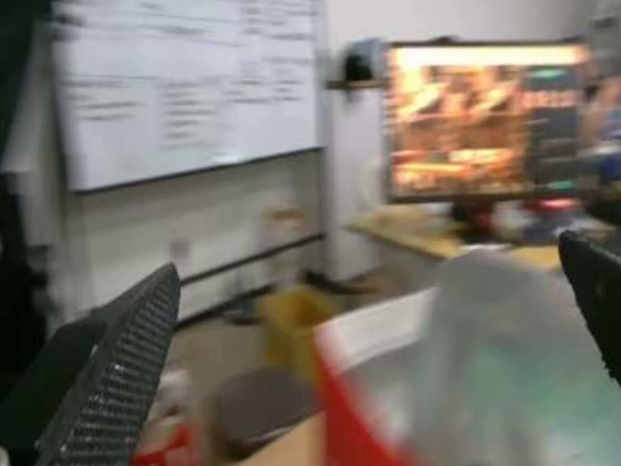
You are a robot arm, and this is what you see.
What's the distance from my viewpoint to the lit monitor at pixel (486, 120), in m? Roughly is fine.
Approx. 1.3m
camera to the whiteboard at pixel (177, 58) distance pls
Answer in m. Roughly is fine.
Approx. 2.3m
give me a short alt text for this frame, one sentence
Blurry gripper view of a cluttered room with a whiteboard and a lit screen.
Give me the direct distance from the whiteboard at pixel (177, 58) to the lit monitor at pixel (486, 120). Answer in m. Roughly is fine.
Approx. 1.5m
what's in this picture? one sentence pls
A motion-blurred view between two dark textured gripper fingers, with a red and white object and translucent plastic-looking material up close, and a written-on whiteboard, a yellow bin and a bright screen behind.
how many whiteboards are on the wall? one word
One
